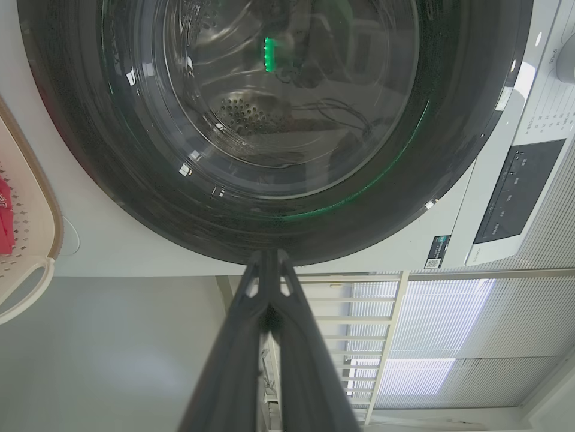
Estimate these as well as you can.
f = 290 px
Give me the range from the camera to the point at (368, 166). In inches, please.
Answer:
14.9 in
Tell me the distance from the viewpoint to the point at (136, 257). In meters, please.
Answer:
0.439 m
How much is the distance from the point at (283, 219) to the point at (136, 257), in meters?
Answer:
0.238 m
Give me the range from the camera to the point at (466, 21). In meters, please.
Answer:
0.281 m
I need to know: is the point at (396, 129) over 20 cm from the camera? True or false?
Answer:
true
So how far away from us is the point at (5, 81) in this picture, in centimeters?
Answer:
31.7 cm
